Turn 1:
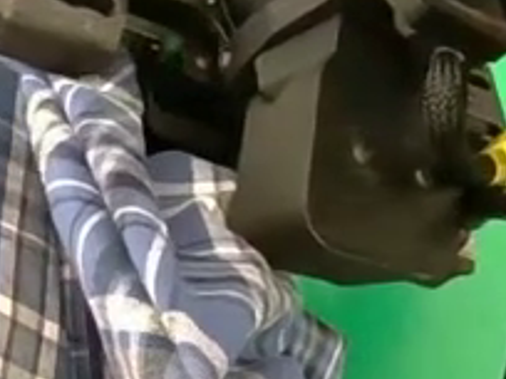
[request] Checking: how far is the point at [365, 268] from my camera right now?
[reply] Approx. 19 cm.
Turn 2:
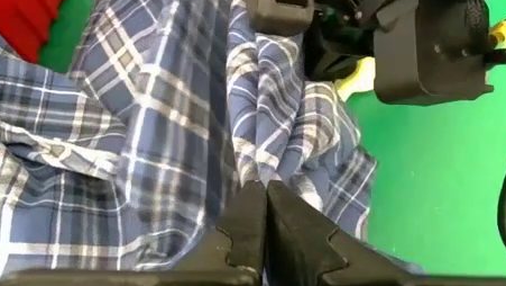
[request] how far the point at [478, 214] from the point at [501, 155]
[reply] Approx. 6 cm.
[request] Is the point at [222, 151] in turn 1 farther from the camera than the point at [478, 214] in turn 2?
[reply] No.
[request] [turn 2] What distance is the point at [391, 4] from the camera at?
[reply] Approx. 20 cm.
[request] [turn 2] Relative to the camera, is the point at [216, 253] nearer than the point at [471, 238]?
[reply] Yes.
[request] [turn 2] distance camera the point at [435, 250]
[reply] Approx. 30 cm.
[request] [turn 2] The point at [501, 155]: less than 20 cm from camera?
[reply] No.
